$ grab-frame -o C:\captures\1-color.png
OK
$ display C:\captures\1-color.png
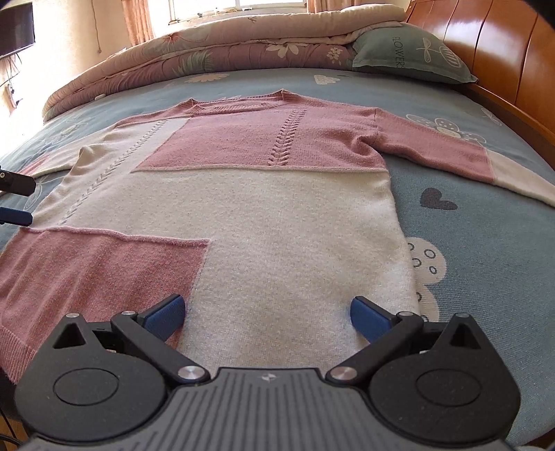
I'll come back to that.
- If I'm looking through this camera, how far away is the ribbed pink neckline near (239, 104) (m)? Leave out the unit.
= 0.425
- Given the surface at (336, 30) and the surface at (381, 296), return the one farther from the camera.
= surface at (336, 30)
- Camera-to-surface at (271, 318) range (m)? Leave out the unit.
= 0.143
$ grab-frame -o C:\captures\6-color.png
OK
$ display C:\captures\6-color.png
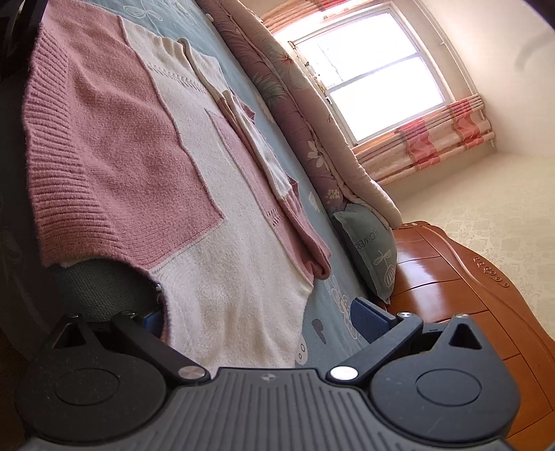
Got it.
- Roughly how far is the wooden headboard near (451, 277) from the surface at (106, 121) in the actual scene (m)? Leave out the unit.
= 1.277
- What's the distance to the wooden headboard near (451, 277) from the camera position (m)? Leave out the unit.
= 0.958
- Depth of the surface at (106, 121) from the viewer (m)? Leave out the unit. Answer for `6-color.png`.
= 0.144
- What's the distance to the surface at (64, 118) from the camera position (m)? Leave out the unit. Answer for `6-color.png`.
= 0.107
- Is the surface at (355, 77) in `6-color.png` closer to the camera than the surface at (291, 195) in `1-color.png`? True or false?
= false
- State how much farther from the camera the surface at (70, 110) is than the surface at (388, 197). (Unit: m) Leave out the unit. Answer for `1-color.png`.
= 0.675
